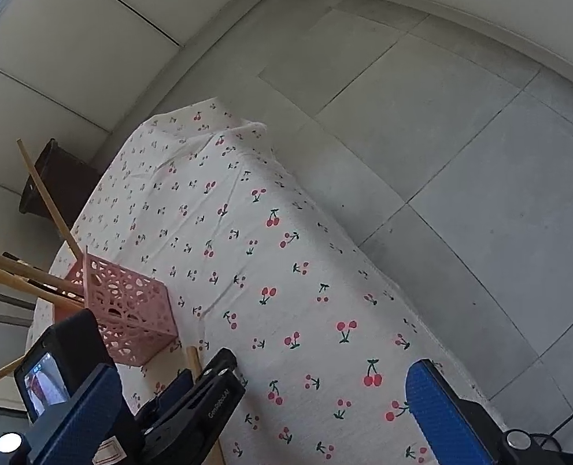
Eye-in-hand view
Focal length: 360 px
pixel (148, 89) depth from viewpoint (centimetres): 114.5
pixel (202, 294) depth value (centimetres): 32.2
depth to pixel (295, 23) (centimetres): 91.7
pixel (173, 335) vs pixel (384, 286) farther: pixel (173, 335)
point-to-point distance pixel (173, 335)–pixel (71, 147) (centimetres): 113.5
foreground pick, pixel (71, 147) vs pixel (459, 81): pixel (459, 81)
